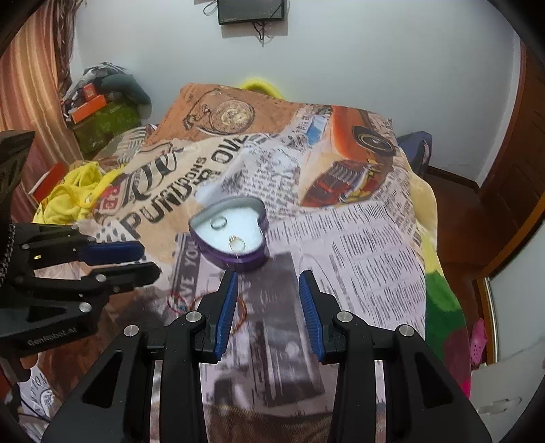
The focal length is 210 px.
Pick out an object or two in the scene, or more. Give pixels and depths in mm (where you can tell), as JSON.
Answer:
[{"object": "wire bracelet", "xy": [179, 302]}, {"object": "purple heart-shaped box", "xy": [229, 232], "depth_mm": 256}, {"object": "printed blanket", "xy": [358, 245], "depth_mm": 250}]

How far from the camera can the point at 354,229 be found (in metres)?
0.265

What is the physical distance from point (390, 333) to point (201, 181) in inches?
12.43

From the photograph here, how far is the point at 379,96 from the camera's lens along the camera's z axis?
104.4 cm

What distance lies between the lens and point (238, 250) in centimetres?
23.6

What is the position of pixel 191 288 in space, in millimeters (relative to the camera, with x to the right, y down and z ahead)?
(-83, 71, 218)

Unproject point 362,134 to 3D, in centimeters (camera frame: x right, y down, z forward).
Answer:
(29.4, -27.6, 54.7)

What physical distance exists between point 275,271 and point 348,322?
0.540 ft

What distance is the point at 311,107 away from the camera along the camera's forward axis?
70.6cm

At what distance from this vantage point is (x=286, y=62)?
1.020 m

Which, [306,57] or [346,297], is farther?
[306,57]

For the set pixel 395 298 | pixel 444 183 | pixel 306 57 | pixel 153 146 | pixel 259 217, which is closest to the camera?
pixel 395 298

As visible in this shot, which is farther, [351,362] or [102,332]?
[102,332]

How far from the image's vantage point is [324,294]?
0.095 metres

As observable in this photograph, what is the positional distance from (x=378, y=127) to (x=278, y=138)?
0.378m

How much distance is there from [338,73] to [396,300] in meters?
1.348

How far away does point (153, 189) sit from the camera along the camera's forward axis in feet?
1.065

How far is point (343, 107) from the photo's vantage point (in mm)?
635
